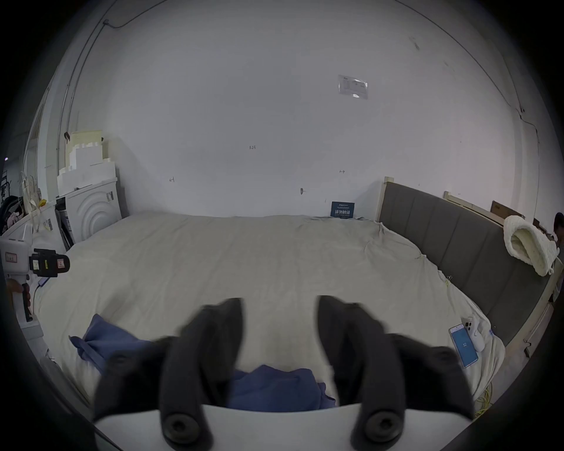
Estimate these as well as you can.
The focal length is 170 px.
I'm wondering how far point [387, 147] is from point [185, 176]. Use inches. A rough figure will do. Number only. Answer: 59
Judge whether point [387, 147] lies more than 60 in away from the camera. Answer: No.
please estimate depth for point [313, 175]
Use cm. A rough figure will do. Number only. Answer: 108
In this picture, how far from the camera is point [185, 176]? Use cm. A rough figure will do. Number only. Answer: 107
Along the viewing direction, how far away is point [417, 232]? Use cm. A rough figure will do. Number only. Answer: 66
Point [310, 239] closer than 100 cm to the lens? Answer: Yes.
